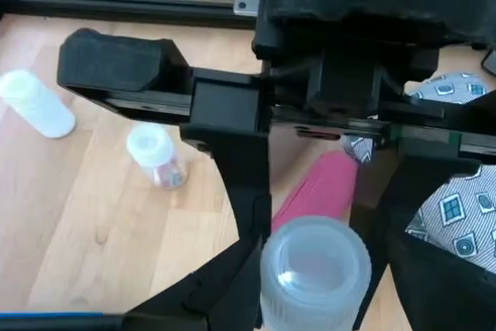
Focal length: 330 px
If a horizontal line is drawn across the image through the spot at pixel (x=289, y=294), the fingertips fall above it.
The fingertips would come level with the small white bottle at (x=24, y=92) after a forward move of 7in.
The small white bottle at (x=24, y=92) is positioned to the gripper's left.
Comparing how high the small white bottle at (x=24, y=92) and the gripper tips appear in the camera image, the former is higher.
